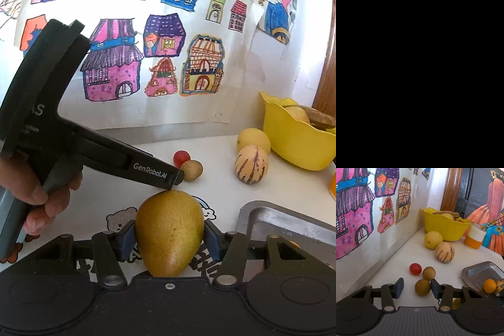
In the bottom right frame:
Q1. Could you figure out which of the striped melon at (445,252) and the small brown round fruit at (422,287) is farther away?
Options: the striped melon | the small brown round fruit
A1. the striped melon

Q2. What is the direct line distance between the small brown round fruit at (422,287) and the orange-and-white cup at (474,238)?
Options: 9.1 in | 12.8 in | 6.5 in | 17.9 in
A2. 12.8 in

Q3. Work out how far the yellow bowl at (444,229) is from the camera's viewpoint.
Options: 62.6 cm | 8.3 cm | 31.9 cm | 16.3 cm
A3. 31.9 cm

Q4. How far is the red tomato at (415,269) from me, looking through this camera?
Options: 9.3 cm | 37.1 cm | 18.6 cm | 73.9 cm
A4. 18.6 cm

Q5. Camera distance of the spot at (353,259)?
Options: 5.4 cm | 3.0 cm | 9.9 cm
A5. 9.9 cm

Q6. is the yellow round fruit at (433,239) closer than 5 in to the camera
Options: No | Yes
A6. No

